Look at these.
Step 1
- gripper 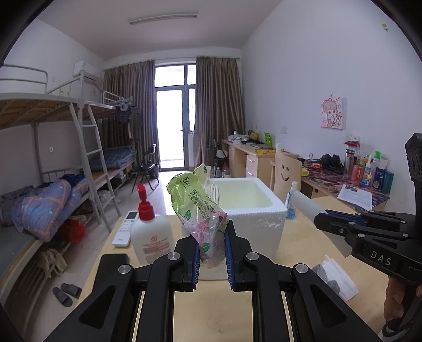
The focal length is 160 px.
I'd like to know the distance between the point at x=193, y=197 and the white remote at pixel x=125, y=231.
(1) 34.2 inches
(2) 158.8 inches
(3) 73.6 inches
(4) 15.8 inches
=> 4
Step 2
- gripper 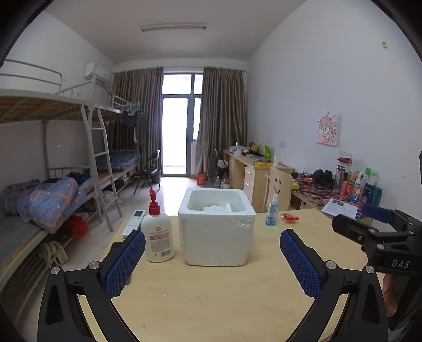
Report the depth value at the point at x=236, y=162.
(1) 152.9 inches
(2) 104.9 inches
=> 2
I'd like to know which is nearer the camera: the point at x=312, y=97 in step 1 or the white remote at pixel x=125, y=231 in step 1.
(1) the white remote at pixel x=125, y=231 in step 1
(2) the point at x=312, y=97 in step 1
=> 1
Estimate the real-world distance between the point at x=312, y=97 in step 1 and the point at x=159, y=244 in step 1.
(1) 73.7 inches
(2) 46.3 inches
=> 1
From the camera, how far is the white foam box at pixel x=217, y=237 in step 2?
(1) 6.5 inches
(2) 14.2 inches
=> 2
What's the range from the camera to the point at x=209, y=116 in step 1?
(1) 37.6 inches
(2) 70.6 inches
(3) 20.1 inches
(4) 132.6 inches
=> 4
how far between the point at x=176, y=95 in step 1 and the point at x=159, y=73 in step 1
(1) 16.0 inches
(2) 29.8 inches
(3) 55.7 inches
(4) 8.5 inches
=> 2
